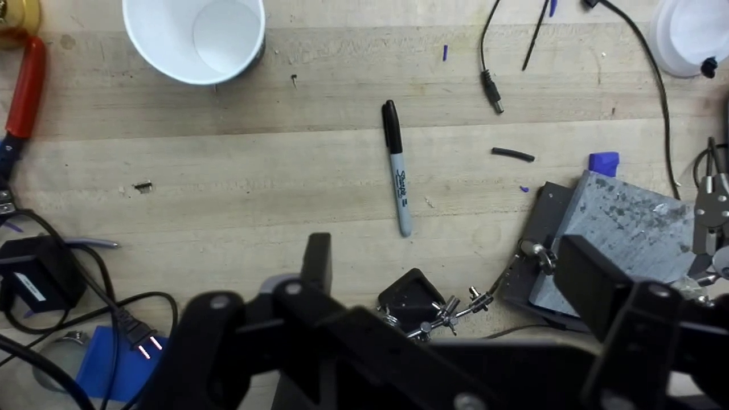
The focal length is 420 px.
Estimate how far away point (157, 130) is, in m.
0.387
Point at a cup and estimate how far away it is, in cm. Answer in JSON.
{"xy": [196, 37], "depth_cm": 36.3}
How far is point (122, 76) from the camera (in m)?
0.374
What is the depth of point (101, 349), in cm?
40.9
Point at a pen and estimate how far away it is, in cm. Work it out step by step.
Position in the image: (393, 141)
Edges: (387, 100), (407, 236)
Size in the image = sqrt((407 - 387)^2 + (236 - 100)^2) = 137 px
Real size ≈ 13.6 cm
Distance from the camera = focal length * real size / size in the image = 420 * 13.6 / 137 = 41.7 cm
